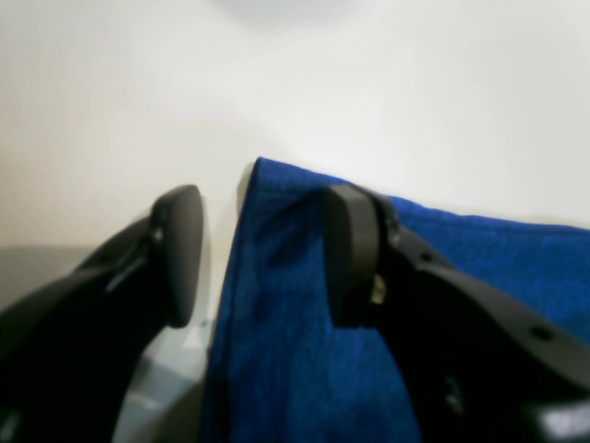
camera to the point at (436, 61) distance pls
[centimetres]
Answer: 14.4 centimetres
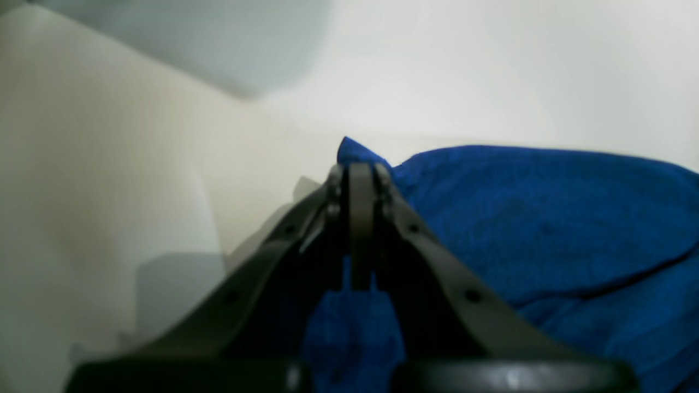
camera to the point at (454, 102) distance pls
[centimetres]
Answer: 17.8 centimetres
